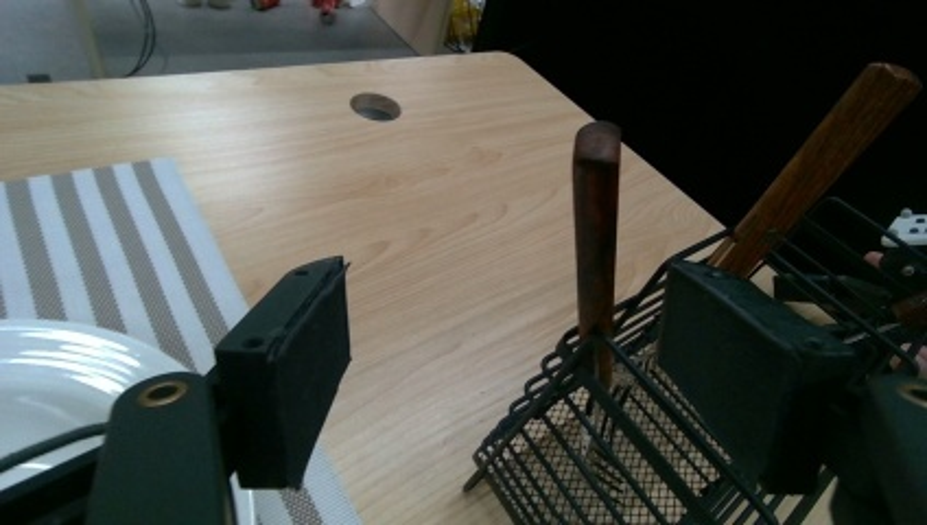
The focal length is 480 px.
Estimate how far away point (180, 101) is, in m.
0.392
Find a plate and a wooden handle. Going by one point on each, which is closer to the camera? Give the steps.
Plate: at (73, 364), depth: about 20.4 cm
Wooden handle: at (884, 90), depth: about 13.9 cm
Depths: 13.9 < 20.4
Closer: wooden handle
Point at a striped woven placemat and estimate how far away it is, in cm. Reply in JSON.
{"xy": [114, 265], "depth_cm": 27.6}
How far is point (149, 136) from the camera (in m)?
0.356
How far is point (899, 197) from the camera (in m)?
0.913
